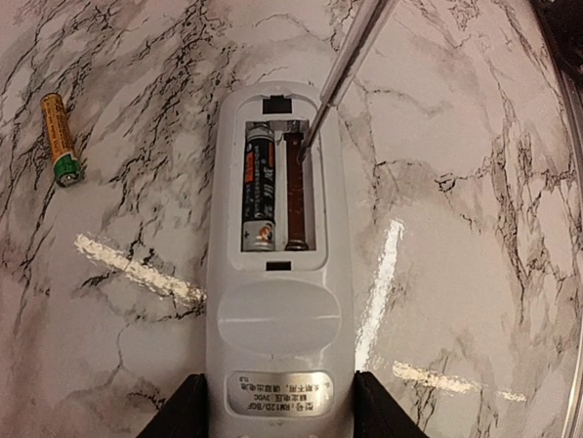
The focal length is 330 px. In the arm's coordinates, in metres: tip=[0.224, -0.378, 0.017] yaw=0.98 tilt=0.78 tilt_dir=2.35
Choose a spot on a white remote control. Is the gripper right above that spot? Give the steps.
White remote control: pixel (275, 329)
Where the gripper would land: (279, 390)
Error right in the image: about -0.004 m
Error up in the image: about 0.019 m
Image right, in the arm's axes = (cos(yaw), sin(yaw)) = (cos(0.98), sin(0.98)) = (0.557, 0.830)
Image up, in the arm's axes = (-sin(yaw), cos(yaw)) = (-0.830, 0.557)
Move = error right * image right + error up * image up = -0.004 * (0.557, 0.830) + 0.019 * (-0.830, 0.557) = (-0.018, 0.007) m
Goal = tip + move = (0.224, -0.378) + (-0.018, 0.007) = (0.206, -0.371) m
Length of the move = sqrt((-0.018)^2 + 0.007^2) = 0.019 m
Lined up (within 0.02 m)? 0.019 < 0.02, so yes
